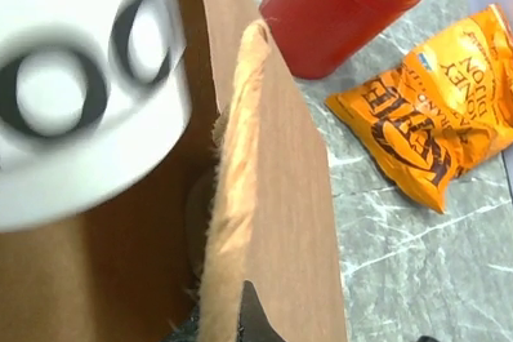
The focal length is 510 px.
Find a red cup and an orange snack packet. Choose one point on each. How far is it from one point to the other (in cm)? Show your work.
Red cup: pixel (322, 12), depth ≈ 43.6 cm
Orange snack packet: pixel (437, 115), depth ≈ 52.2 cm
Difference in the image plane ≈ 14.8 cm
Depth difference = 52.2 − 43.6 = 8.6 cm
Total distance = √(difference in the image plane² + depth difference²) = √(14.8² + 8.6²) = 17.1 cm
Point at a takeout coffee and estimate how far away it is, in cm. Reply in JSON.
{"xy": [4, 54], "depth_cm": 7.4}
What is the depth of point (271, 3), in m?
0.491
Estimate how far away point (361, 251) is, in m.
0.526
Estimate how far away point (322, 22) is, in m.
0.446
